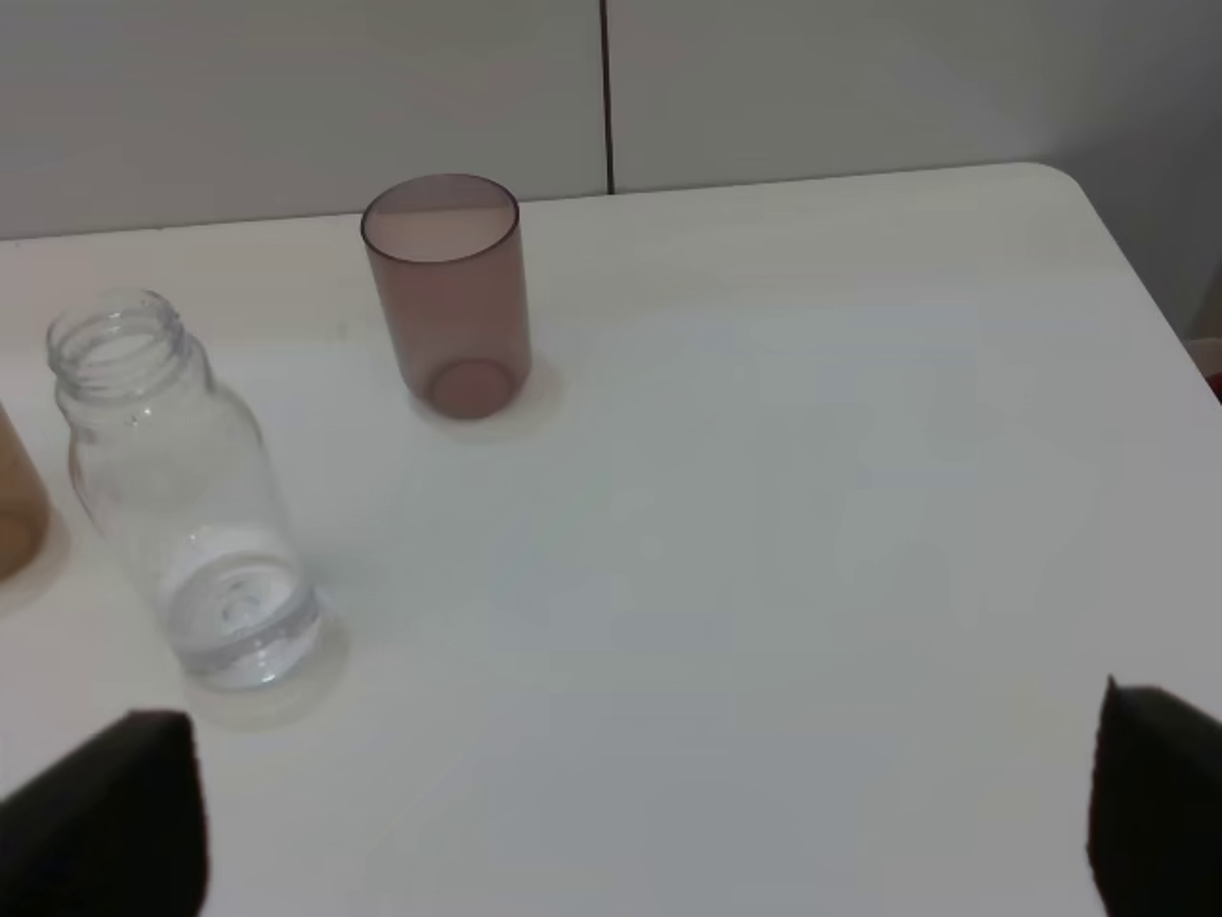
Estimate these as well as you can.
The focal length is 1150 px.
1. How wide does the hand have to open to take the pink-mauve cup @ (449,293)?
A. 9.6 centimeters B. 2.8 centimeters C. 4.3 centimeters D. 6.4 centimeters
D
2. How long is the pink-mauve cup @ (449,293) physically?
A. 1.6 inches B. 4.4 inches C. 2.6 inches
B
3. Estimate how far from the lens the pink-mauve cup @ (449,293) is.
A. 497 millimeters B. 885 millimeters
A
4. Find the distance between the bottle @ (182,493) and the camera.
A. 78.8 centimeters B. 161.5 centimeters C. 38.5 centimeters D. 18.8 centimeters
C
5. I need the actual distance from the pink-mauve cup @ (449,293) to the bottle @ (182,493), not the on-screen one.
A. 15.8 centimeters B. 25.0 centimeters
A
